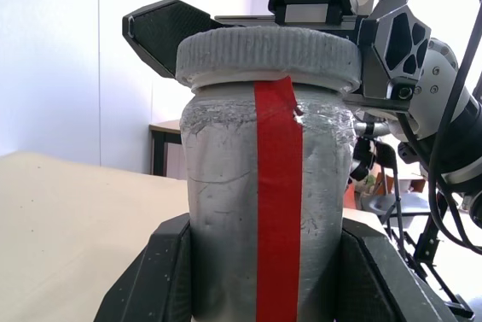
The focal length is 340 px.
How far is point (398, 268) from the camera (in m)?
0.067
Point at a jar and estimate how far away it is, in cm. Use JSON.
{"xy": [262, 254], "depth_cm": 7.3}
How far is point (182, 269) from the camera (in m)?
0.076
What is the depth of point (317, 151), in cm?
7.1
